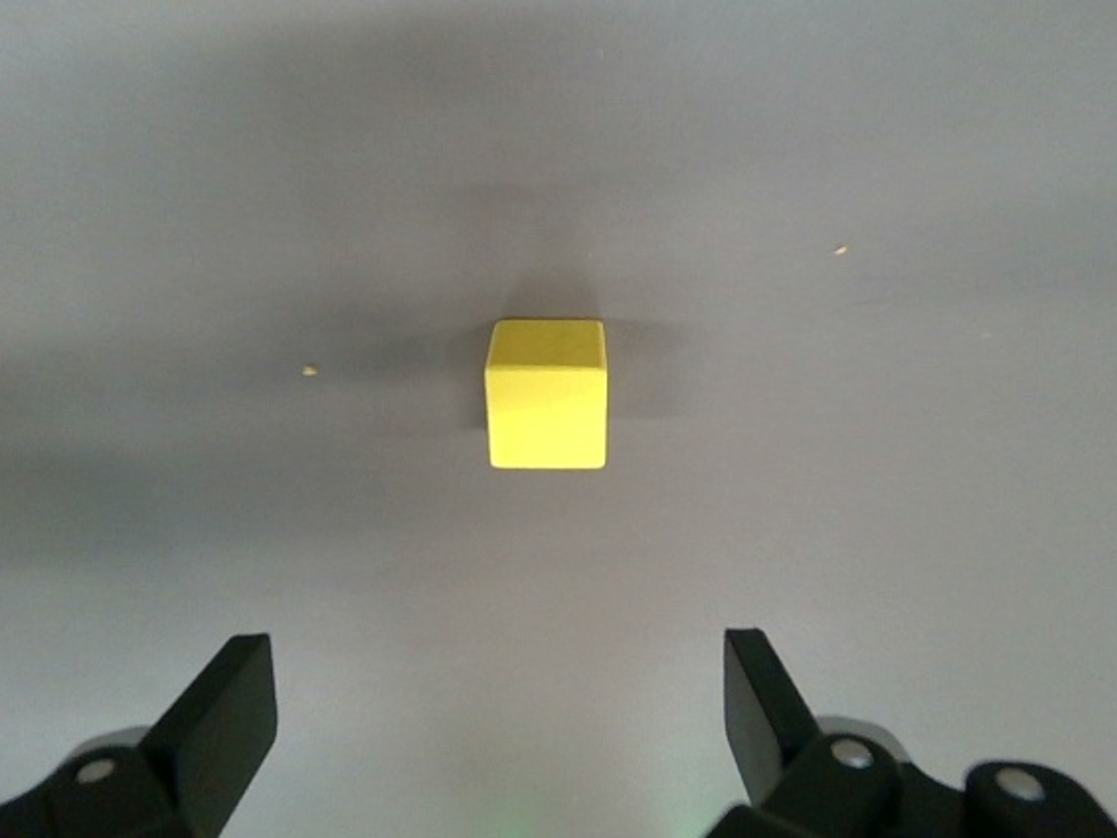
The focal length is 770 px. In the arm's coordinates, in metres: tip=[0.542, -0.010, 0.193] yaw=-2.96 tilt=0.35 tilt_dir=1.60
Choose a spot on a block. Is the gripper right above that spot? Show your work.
Block: pixel (548, 398)
Where the gripper would land: (546, 296)
Gap right in the picture ≈ 0.004 m
Gap up in the picture ≈ -0.025 m
Picture right, in the arm's axes = (cos(yaw), sin(yaw)) = (cos(-2.96), sin(-2.96)) = (-0.984, -0.181)
Picture up, in the arm's axes = (-sin(yaw), cos(yaw)) = (0.181, -0.984)
Move = gap right · picture right + gap up · picture up = 0.004 · (-0.984, -0.181) + (-0.025) · (0.181, -0.984) = (-0.008, 0.024) m
New position = tip + move = (0.542, -0.010) + (-0.008, 0.024) = (0.534, 0.014) m
Distance to move = √((-0.008)² + 0.024²) = 0.025 m
Lined up (within 0.02 m)? 0.025 ≥ 0.02, so no
